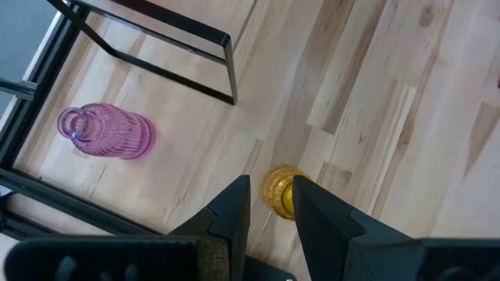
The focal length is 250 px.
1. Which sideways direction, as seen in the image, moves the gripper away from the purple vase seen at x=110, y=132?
right
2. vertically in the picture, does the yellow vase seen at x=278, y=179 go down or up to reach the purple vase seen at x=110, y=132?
up
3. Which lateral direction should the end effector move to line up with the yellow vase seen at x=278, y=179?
right
